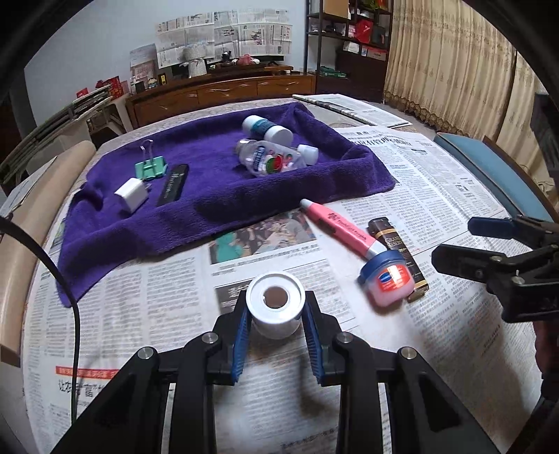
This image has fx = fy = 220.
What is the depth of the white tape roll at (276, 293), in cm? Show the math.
Real size: about 2.6 cm
Edges: (247, 305), (303, 305)
Apparent size = 303 - 247 = 56 px
Depth = focal length * real size / apparent size = 220 * 2.6 / 56 = 10.2 cm
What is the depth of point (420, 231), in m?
0.185
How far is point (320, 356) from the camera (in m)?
0.071
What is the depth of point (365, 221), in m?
0.191
